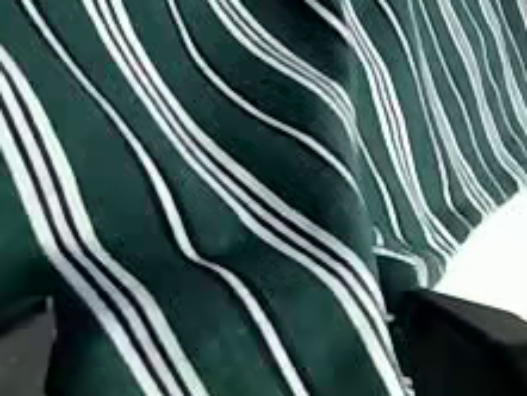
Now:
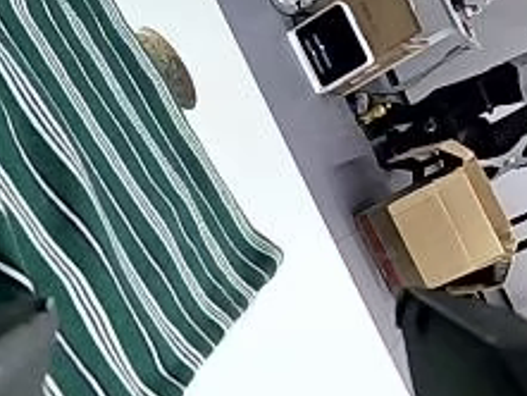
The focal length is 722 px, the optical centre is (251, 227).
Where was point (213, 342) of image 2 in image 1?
[505, 194]
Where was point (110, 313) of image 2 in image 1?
[409, 125]
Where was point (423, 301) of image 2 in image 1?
on the gripper
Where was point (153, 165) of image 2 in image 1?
out of view
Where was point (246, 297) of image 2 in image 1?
out of view
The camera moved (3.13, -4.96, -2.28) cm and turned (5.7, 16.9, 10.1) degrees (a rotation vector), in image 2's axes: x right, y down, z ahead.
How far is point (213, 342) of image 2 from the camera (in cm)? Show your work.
In image 1: (505, 194)
Lens distortion: small
Without the rotation = (505, 194) rotated by (-5.7, -16.9, -10.1) degrees = (280, 242)
Disparity in y = 242 - 342 = -100 px
Pixels from centre = 242 - 227 = 15 px
Depth = (focal length × move down - pixels from centre × move ahead) / disparity = (722 × (-4.96) - 15 × (-2.28)) / (-100) = (-3581.12 - (-34.2)) / (-100) = -3546.92 / (-100) = 35.5 cm
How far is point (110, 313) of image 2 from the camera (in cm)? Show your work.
In image 1: (409, 125)
Lens distortion: small
Without the rotation = (409, 125) rotated by (-5.7, -16.9, -10.1) degrees = (180, 192)
Disparity in y = 192 - 313 = -121 px
Pixels from centre = 192 - 227 = -35 px
Depth = (focal length × move down - pixels from centre × move ahead) / disparity = (722 × (-4.96) - (-35) × (-2.28)) / (-121) = (-3581.12 - 79.8) / (-121) = -3660.92 / (-121) = 30.3 cm
